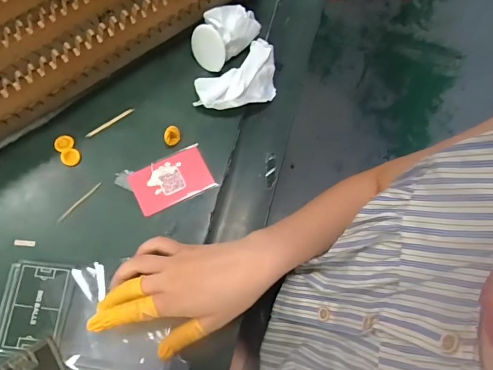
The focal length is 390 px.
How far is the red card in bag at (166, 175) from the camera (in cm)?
43.6
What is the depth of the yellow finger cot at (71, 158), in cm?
44.1
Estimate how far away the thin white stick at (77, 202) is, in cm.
43.2
